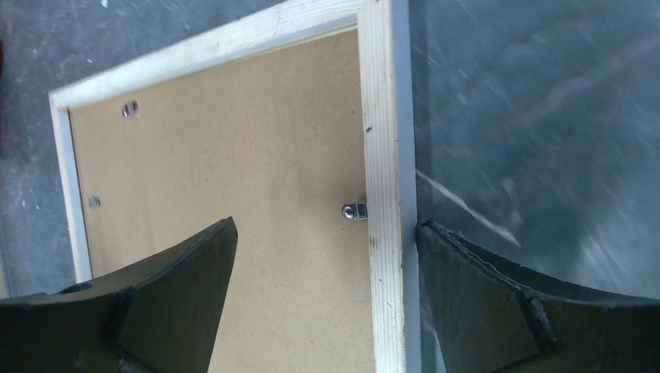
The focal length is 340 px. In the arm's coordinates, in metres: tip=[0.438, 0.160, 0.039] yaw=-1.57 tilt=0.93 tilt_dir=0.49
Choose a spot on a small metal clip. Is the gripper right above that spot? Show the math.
Small metal clip: pixel (353, 210)
Where the gripper would land: (349, 217)
Error right in the image: about 0.003 m
Error up in the image: about 0.003 m
Image right, in the arm's axes = (cos(yaw), sin(yaw)) = (cos(-1.57), sin(-1.57)) = (0.001, -1.000)
Image up, in the arm's axes = (-sin(yaw), cos(yaw)) = (1.000, 0.001)
Move = error right * image right + error up * image up = 0.003 * (0.001, -1.000) + 0.003 * (1.000, 0.001) = (0.003, -0.003) m
Goal = tip + move = (0.438, 0.160) + (0.003, -0.003) = (0.441, 0.157) m
Length of the move = sqrt(0.003^2 + (-0.003)^2) = 0.004 m
Lined up (within 0.02 m)? 0.004 < 0.02, so yes
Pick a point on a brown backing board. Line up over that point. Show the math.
Brown backing board: pixel (239, 144)
Where the gripper would land: (349, 217)
Error right in the image: about -0.076 m
Error up in the image: about 0.037 m
Image right, in the arm's axes = (cos(yaw), sin(yaw)) = (cos(-1.57), sin(-1.57)) = (0.001, -1.000)
Image up, in the arm's axes = (-sin(yaw), cos(yaw)) = (1.000, 0.001)
Move = error right * image right + error up * image up = -0.076 * (0.001, -1.000) + 0.037 * (1.000, 0.001) = (0.037, 0.076) m
Goal = tip + move = (0.438, 0.160) + (0.037, 0.076) = (0.475, 0.236) m
Length of the move = sqrt(0.037^2 + 0.076^2) = 0.085 m
Lined up to begin with (within 0.02 m)? 0.085 >= 0.02, so no
